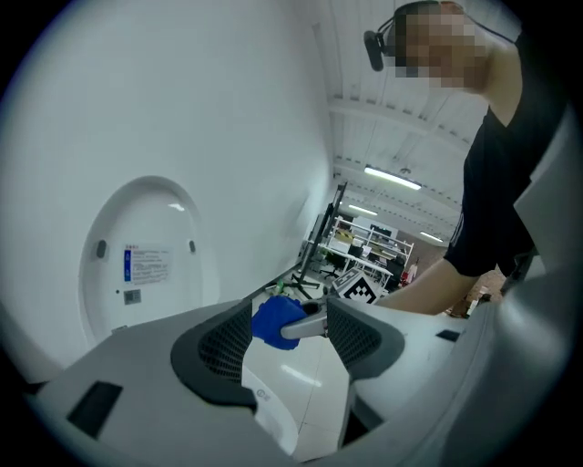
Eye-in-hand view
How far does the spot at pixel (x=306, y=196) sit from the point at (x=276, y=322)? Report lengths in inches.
73.1 inches
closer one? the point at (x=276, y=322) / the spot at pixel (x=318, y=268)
The point at (x=276, y=322) sits closer.
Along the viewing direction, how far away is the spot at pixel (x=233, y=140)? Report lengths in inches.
The depth is 21.4 inches.
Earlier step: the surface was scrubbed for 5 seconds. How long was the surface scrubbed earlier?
It was scrubbed for 5 seconds.
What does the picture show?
A fisheye view past a gripper's jaws shows a large white surface with a labelled oval panel on the left, a person in dark clothing on the right, and a cluttered room with shelves behind.
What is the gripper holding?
Something with a blue head and a pale handle, it seems
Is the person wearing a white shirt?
No, it's black.
